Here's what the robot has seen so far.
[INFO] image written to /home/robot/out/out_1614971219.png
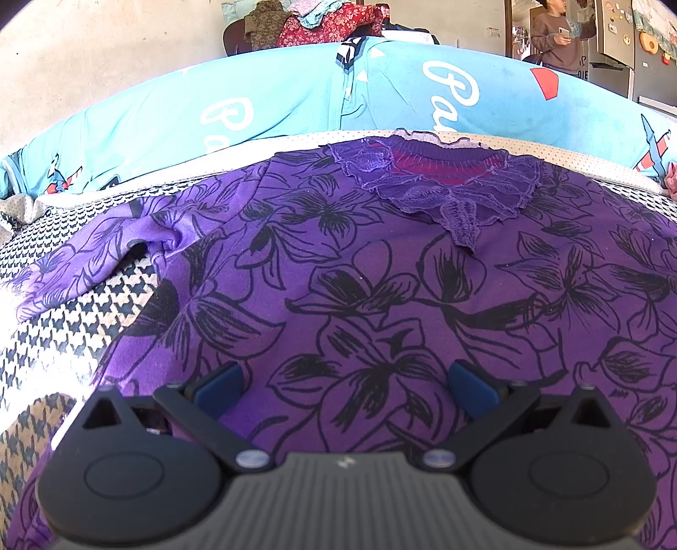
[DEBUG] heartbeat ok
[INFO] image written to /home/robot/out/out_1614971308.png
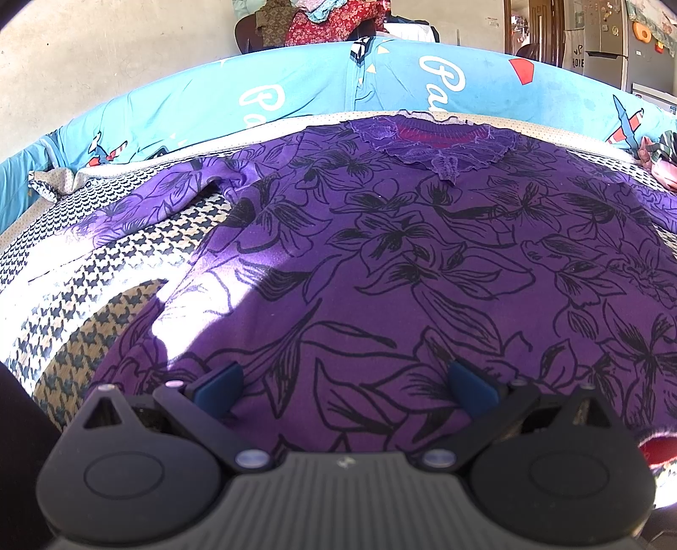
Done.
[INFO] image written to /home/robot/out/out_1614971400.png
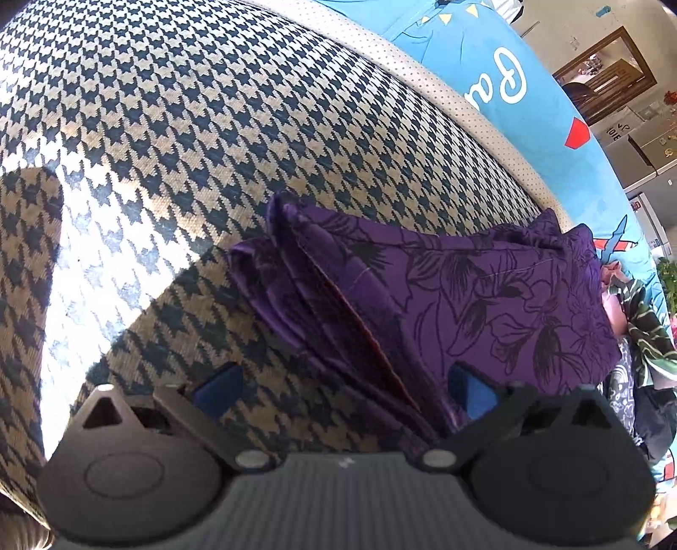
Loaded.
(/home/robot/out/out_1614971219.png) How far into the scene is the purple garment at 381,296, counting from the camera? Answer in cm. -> About 18.6 cm.
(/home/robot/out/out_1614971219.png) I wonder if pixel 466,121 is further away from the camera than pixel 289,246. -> Yes.
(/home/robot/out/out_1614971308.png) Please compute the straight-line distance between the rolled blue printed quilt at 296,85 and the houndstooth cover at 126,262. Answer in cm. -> About 41.1 cm.
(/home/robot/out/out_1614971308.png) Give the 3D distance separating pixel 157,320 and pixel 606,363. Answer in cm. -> About 27.4 cm.
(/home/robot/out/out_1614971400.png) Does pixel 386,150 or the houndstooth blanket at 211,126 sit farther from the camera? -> Pixel 386,150.
